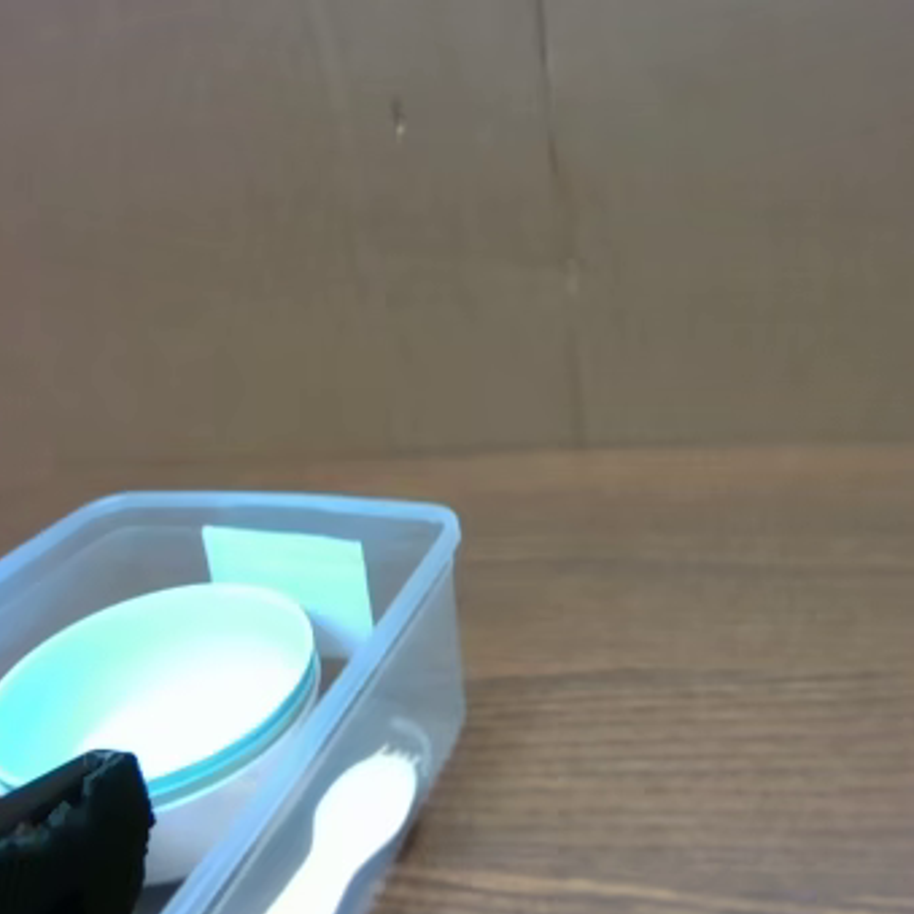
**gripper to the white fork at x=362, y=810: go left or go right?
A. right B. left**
B

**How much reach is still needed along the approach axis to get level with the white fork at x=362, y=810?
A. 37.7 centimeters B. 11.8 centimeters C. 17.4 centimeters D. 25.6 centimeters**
C

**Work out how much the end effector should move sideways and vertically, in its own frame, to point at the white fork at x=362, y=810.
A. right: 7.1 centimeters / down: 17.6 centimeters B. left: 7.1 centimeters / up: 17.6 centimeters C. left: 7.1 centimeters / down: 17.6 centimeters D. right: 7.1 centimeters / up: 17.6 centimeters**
C

